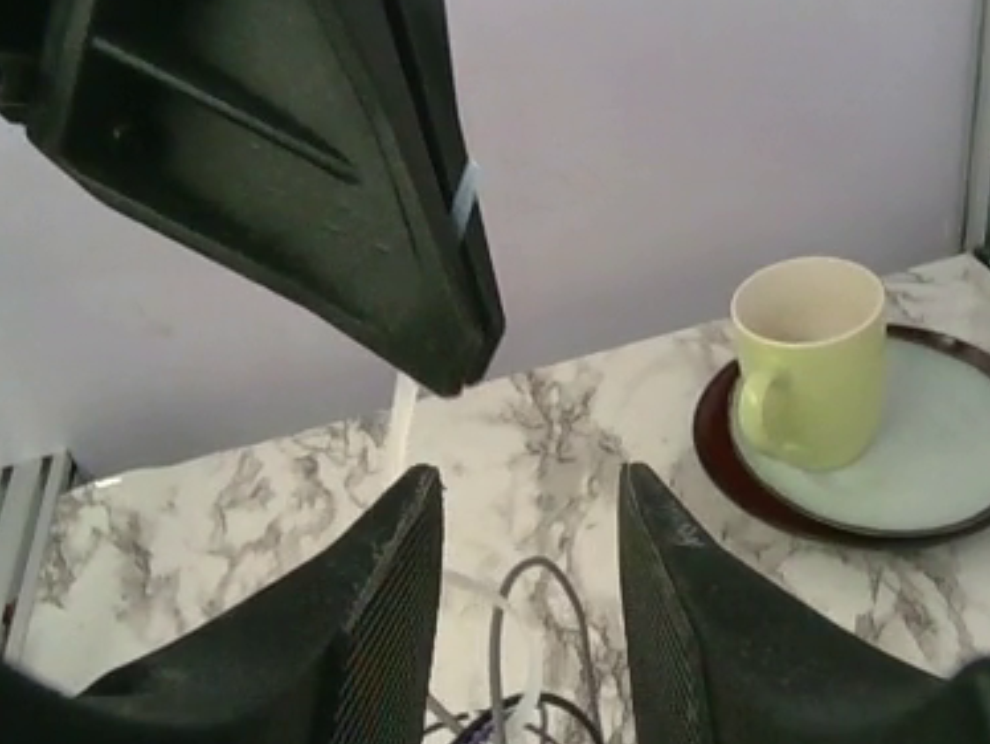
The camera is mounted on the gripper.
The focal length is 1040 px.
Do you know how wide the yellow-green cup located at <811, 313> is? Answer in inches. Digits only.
3.2
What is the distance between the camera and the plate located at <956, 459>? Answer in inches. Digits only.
23.3
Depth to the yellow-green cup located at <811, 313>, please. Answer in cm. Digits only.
59.7
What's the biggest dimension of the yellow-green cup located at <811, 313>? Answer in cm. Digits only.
11.9
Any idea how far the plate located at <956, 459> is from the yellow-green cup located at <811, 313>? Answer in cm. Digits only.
11.7
